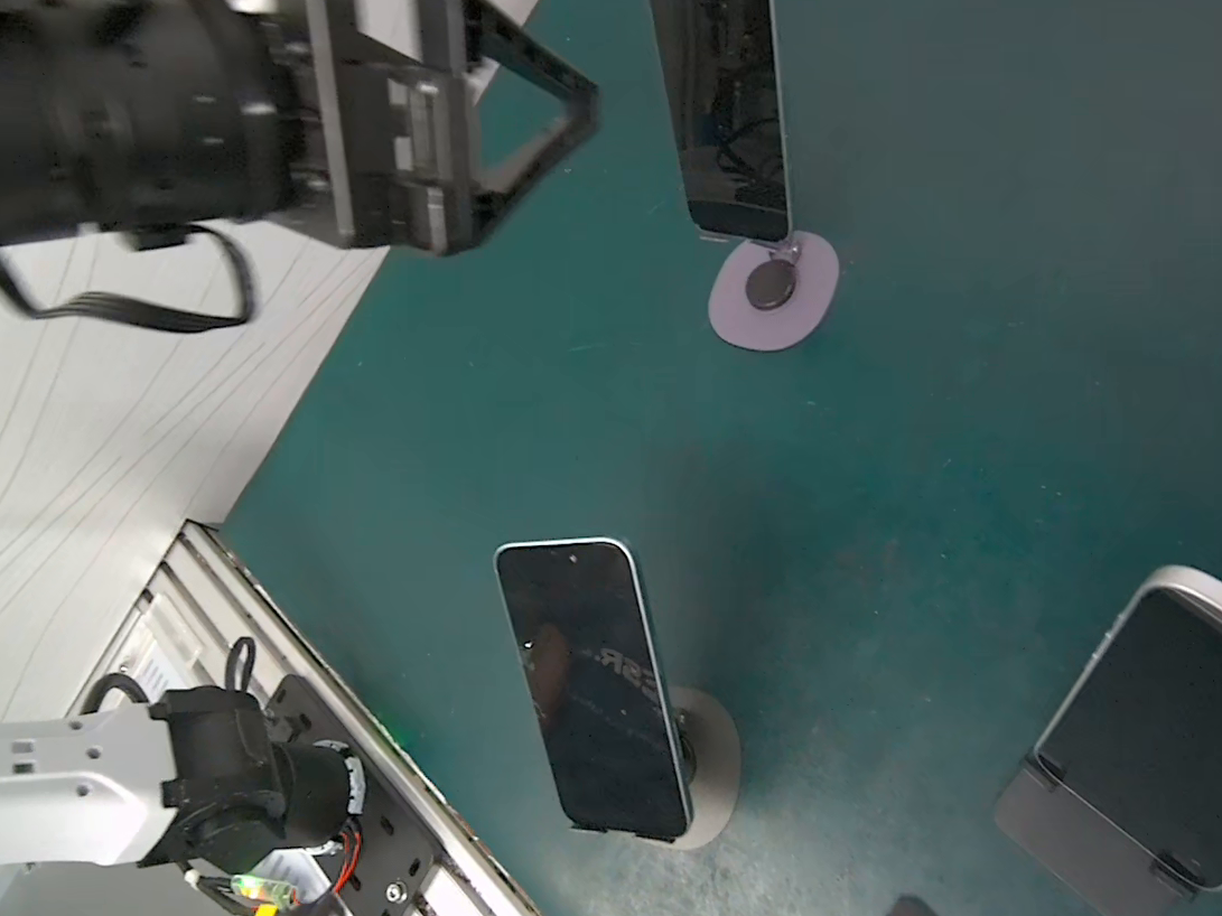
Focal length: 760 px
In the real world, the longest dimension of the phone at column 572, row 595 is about 5.6 in.
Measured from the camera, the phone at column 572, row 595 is 13.2 in away.
